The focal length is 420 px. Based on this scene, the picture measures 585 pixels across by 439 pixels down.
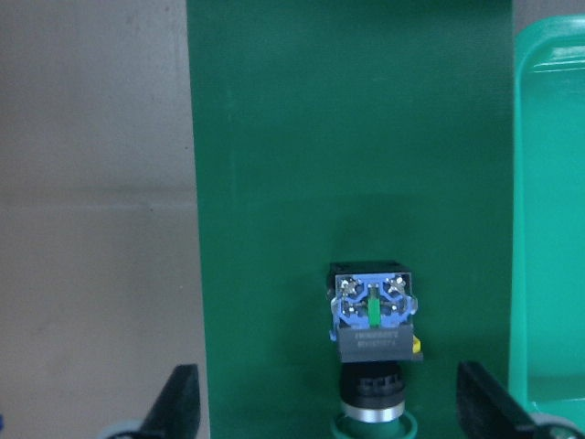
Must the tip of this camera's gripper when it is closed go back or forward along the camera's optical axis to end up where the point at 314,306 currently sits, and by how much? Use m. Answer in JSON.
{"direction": "forward", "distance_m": 0.041}

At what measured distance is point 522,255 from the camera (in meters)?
0.245

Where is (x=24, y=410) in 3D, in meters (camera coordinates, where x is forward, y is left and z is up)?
(0.277, 0.181, -0.128)

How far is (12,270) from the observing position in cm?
26.9

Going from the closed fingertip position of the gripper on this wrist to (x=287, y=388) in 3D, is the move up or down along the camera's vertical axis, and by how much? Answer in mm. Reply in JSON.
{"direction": "down", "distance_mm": 23}

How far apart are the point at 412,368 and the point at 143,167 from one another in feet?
0.636

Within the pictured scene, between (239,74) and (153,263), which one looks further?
(153,263)

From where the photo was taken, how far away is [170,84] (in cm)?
26.0

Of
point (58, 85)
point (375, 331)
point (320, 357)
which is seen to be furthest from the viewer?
point (58, 85)

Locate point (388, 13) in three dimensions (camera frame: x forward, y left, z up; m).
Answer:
(0.188, -0.040, 0.091)

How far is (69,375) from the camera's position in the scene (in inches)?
10.86

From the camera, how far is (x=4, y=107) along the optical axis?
0.851ft

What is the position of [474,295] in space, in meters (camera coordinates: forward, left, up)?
(0.202, -0.084, -0.038)

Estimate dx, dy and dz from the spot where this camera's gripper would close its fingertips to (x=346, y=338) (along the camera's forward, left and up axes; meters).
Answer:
(0.020, -0.010, 0.008)

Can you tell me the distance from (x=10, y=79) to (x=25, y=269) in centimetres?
11.9

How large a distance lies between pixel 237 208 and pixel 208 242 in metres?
0.021

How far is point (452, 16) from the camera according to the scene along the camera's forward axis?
0.618ft

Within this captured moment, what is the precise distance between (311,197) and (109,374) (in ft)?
0.623

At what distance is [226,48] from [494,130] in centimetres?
12.7

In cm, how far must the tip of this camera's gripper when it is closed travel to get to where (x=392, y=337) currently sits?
3.7

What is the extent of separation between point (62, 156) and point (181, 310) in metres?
0.122

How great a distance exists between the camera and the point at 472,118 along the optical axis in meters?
0.193

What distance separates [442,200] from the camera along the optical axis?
197mm

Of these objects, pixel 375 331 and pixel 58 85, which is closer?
pixel 375 331

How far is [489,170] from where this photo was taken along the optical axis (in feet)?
0.641

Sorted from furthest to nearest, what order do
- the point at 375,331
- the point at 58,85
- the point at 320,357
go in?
1. the point at 58,85
2. the point at 320,357
3. the point at 375,331

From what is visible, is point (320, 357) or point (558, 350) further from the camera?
point (558, 350)
